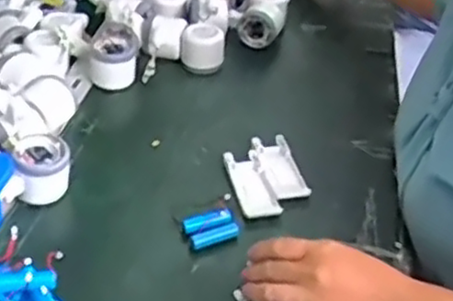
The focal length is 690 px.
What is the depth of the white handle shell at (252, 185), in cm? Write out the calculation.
Opposite edges: (229, 151), (258, 218)
Real span ≈ 7.8 cm
Apparent span = sqrt((258 - 229)^2 + (218 - 151)^2) = 73 px
Depth = focal length * real span / apparent span = 690 * 7.8 / 73 = 73.7 cm
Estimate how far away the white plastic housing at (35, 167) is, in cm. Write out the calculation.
Opposite edges: (39, 133), (39, 206)
Real span ≈ 7.4 cm
Apparent span = 206 - 133 = 73 px
Depth = focal length * real span / apparent span = 690 * 7.4 / 73 = 69.9 cm
